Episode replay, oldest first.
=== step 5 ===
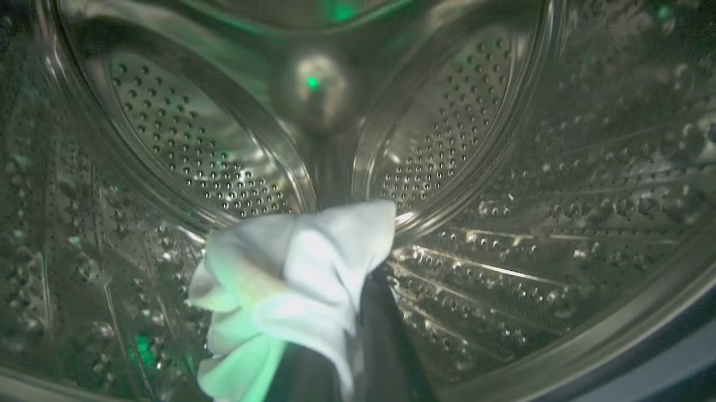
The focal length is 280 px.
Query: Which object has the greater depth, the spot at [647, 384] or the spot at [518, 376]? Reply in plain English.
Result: The spot at [518, 376], it's more distant.
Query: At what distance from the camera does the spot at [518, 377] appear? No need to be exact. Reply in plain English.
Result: Roughly 17 centimetres from the viewpoint.
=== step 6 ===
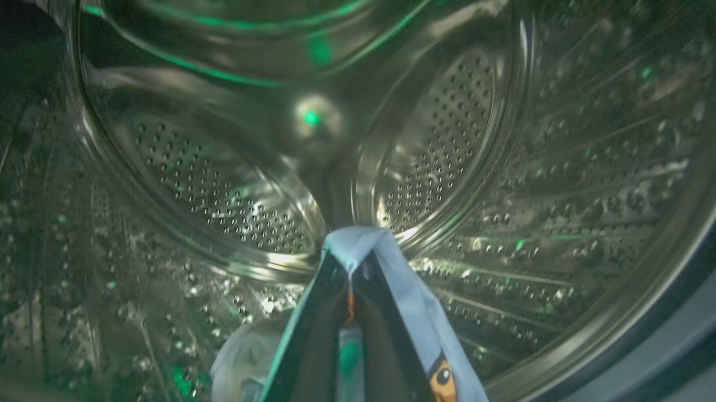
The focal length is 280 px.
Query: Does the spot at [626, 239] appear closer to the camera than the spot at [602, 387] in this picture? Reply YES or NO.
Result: NO
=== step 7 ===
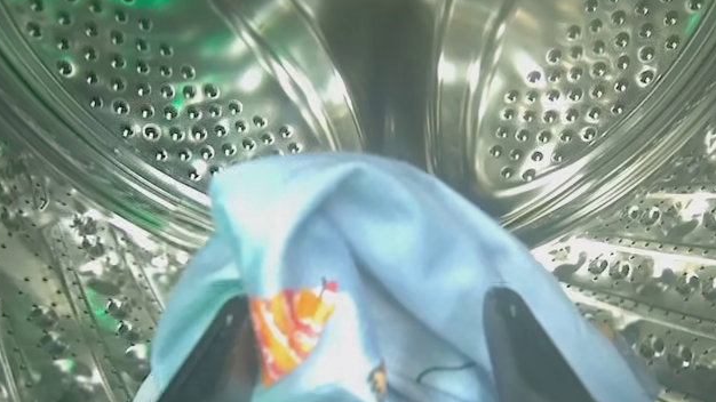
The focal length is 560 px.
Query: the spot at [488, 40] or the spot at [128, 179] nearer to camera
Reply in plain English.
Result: Should be the spot at [488, 40].
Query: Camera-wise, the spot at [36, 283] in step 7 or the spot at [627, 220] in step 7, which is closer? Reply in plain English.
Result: The spot at [36, 283] in step 7, it seems.
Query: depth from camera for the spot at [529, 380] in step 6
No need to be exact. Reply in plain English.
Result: I'd say 17 centimetres.
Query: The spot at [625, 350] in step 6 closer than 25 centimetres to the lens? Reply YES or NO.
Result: YES
